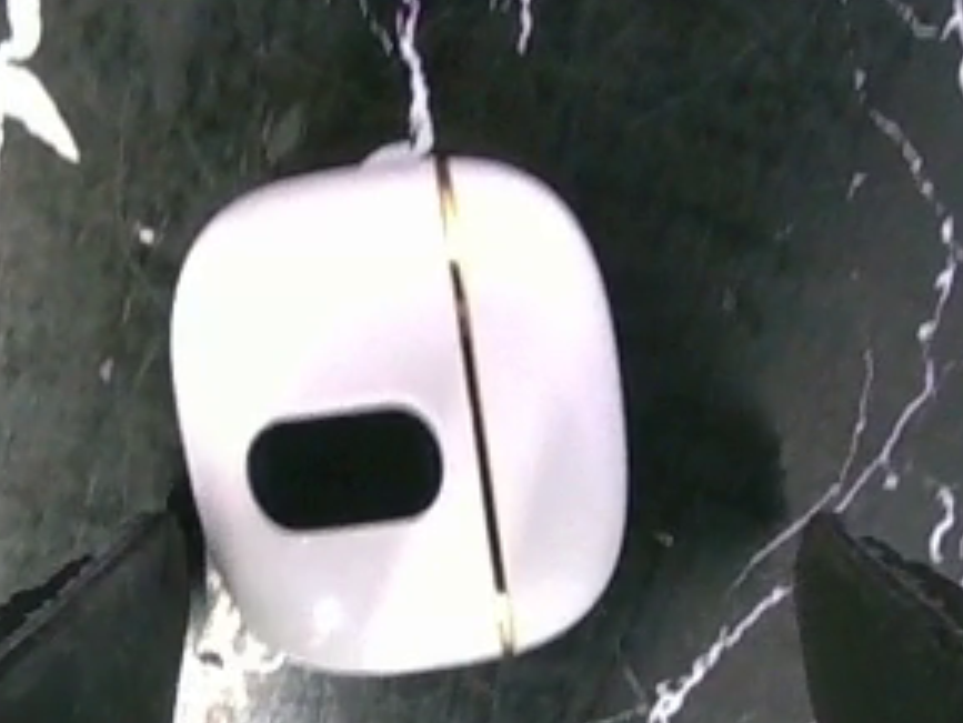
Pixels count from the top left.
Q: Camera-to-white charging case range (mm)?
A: 126 millimeters
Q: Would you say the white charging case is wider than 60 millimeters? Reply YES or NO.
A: NO
